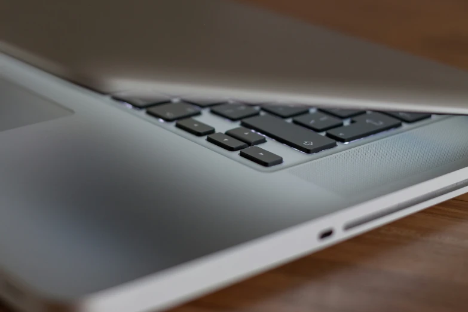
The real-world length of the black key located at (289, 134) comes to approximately 4.0 centimeters.
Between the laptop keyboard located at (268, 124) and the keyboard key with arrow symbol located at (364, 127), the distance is 4.1 centimeters.
